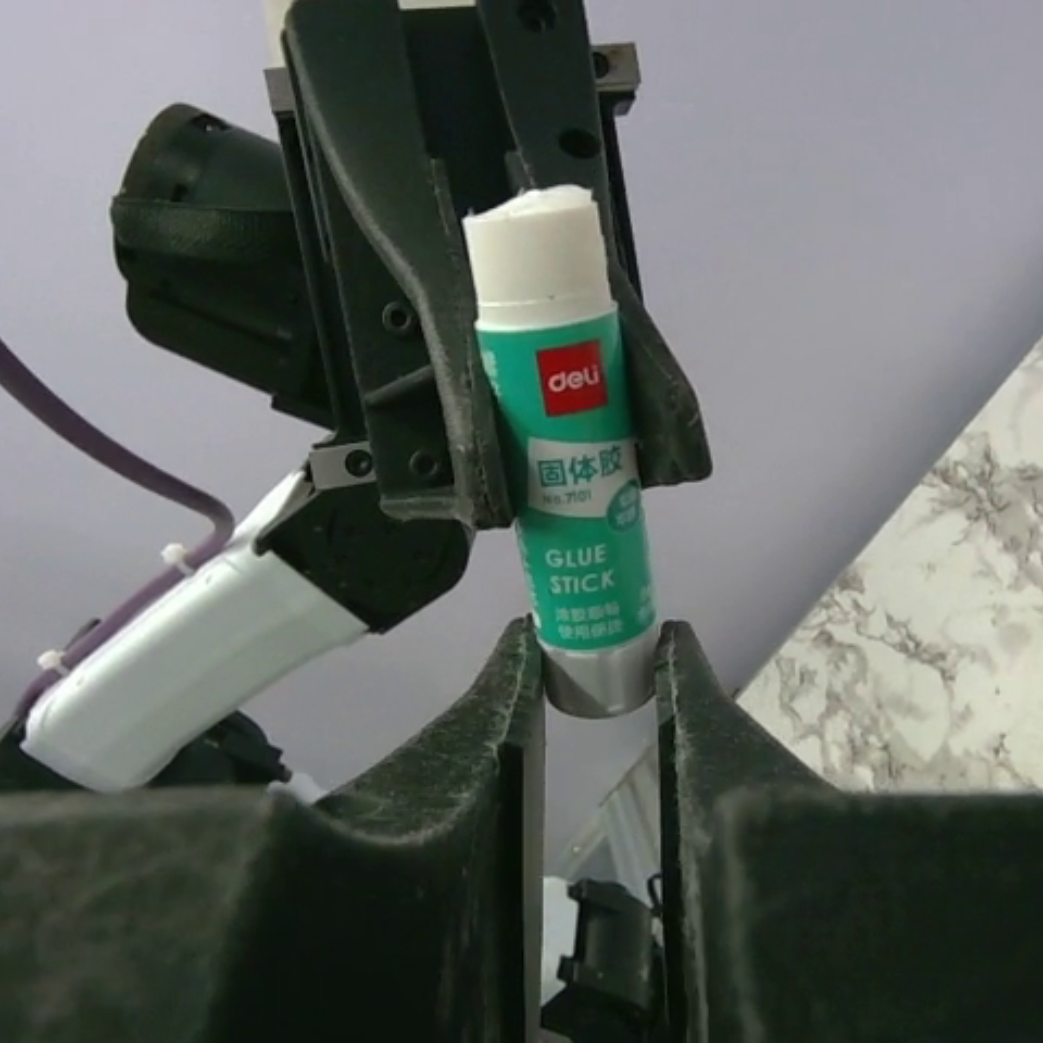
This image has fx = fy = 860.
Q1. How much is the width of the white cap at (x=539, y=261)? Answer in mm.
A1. 17 millimeters

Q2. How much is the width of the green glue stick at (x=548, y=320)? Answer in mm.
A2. 17 millimeters

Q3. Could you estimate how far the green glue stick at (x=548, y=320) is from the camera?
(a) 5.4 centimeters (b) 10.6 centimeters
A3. (b) 10.6 centimeters

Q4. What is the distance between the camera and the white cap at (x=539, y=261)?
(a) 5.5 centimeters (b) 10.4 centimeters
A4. (b) 10.4 centimeters

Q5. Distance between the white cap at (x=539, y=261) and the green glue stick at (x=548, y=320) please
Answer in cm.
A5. 0.7 centimeters

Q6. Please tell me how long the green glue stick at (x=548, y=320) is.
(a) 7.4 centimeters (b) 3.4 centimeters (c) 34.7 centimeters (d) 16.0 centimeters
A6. (a) 7.4 centimeters

